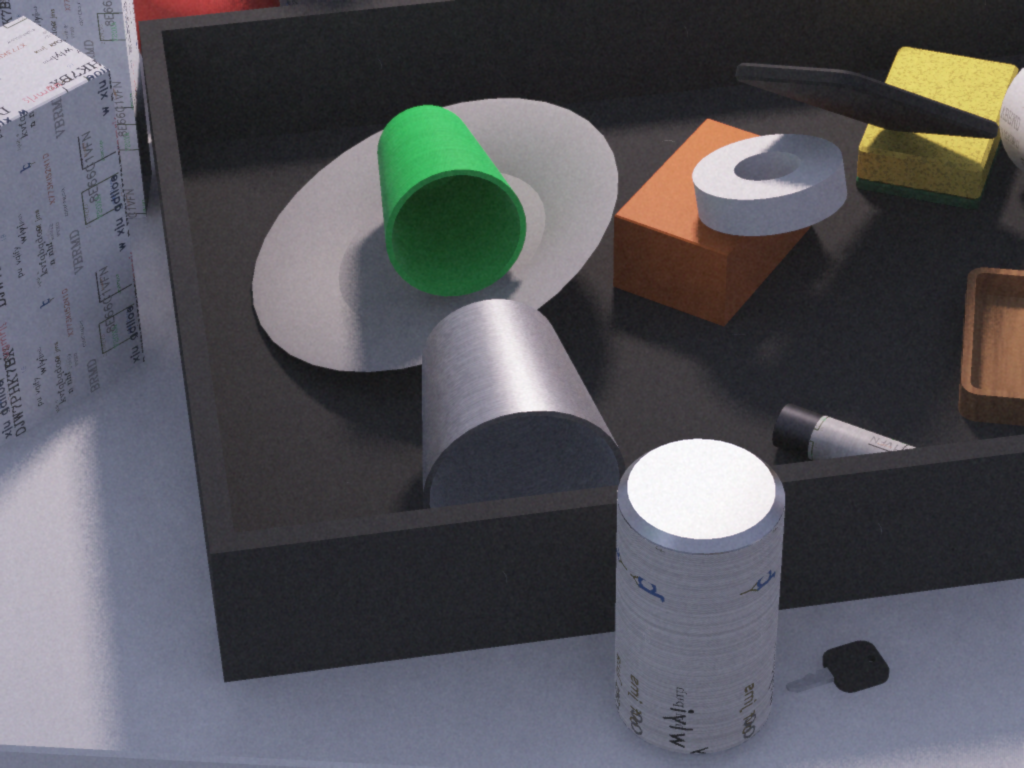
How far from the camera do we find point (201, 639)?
1281mm

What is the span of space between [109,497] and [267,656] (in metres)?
0.140

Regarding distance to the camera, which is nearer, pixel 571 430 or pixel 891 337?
pixel 571 430

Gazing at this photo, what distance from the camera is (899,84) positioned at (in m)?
1.543

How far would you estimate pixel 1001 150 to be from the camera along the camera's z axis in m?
1.542

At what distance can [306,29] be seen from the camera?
1522 mm

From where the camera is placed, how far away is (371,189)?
1.493 m

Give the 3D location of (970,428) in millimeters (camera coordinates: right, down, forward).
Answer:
(212, 21, 1375)

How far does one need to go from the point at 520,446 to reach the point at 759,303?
167mm

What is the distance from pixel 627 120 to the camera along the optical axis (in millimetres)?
1567

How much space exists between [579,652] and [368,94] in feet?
1.316

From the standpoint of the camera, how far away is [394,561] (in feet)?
4.044

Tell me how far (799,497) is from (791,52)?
40.3 cm

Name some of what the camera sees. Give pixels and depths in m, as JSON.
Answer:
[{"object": "cup", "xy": [494, 385], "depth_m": 1.272}, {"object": "can", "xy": [697, 595], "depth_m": 1.162}]

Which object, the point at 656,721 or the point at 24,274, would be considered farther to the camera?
the point at 24,274

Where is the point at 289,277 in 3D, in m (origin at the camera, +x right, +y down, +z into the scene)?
(-0.109, -0.052, 1.460)

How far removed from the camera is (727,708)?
120.5 centimetres

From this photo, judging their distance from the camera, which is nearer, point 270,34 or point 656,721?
point 656,721
